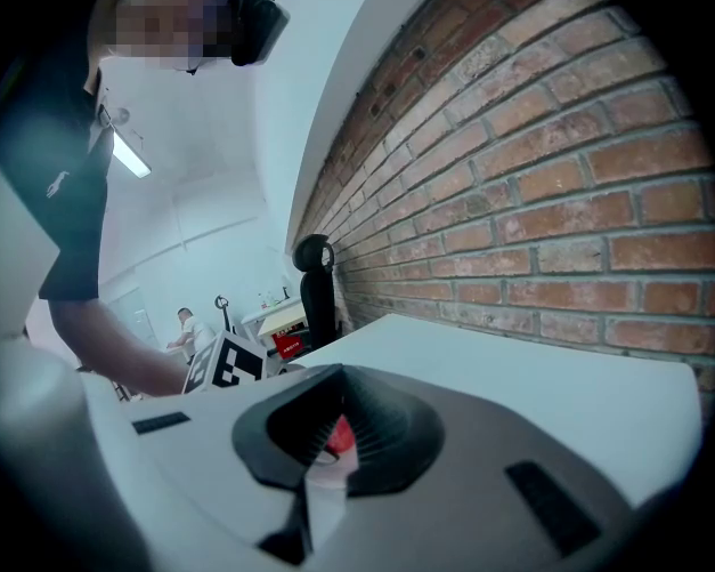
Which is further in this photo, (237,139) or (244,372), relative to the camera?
(237,139)

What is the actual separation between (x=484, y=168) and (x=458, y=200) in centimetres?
7.9

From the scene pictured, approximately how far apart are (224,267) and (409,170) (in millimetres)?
2499

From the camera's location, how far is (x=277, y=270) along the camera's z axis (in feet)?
7.522

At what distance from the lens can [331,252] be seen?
824 millimetres

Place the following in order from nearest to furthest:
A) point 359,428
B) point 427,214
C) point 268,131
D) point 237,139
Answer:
point 359,428 → point 427,214 → point 268,131 → point 237,139

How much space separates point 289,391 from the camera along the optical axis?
72 millimetres

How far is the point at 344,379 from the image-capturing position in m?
0.101

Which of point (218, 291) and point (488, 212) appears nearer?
point (488, 212)

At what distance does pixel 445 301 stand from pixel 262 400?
447 mm

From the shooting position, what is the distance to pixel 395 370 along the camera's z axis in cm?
34.9

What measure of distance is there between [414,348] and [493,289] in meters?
0.221

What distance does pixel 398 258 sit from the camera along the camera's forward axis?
0.523 meters

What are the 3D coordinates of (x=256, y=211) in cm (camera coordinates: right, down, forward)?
(-147.3, -108.1, 216.4)

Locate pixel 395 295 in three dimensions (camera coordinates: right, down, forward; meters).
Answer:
(0.133, 0.032, 0.604)

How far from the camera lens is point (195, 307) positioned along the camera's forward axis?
1.766 m

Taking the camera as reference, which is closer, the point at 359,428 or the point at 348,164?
the point at 359,428

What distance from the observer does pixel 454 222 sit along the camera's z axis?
32.3cm

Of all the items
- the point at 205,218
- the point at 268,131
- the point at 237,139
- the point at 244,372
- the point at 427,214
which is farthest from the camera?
the point at 205,218

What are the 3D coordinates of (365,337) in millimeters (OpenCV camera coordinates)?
(26, 166, 544)

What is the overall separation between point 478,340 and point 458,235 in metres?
0.229

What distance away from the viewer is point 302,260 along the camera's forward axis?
2.336ft

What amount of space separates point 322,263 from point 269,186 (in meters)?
1.264
